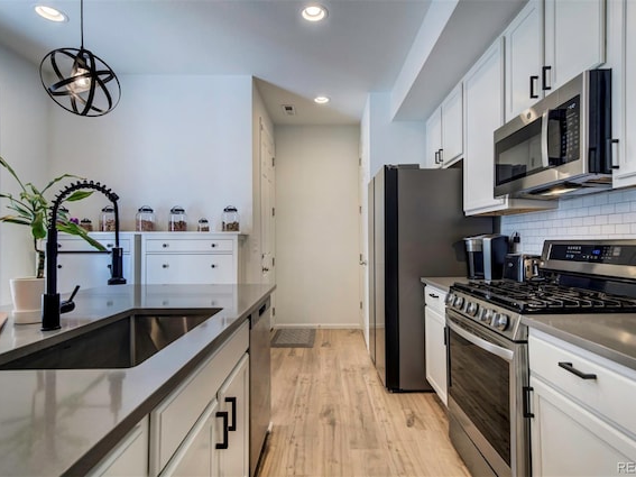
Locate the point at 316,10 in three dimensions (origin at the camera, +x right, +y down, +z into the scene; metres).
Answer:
(0.00, -1.55, 2.37)

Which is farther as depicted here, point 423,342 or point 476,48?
point 423,342

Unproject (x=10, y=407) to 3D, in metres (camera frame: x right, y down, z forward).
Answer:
(-0.49, 0.27, 0.58)

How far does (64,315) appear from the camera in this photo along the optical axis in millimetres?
1307

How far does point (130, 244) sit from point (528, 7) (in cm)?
329

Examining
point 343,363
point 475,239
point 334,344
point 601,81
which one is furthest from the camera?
point 334,344

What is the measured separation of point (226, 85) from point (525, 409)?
3.49m

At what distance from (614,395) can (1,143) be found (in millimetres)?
4167

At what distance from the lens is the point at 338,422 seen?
7.40ft

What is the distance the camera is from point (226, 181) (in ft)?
11.3

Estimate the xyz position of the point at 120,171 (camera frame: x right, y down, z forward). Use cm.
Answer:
(-192, -66, 348)

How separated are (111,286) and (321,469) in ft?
5.30

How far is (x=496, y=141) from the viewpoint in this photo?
79.1 inches

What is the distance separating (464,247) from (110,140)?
11.2 feet

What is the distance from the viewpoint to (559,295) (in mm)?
1460

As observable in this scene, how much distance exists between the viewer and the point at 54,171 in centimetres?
351

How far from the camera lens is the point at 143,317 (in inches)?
58.0

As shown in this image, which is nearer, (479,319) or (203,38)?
(479,319)

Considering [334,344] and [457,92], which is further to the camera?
[334,344]

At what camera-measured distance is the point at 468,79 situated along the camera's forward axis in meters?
2.47

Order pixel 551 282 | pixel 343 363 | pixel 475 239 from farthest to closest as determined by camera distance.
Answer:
pixel 343 363, pixel 475 239, pixel 551 282

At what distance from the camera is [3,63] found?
3.01m

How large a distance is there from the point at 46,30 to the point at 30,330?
9.20 ft
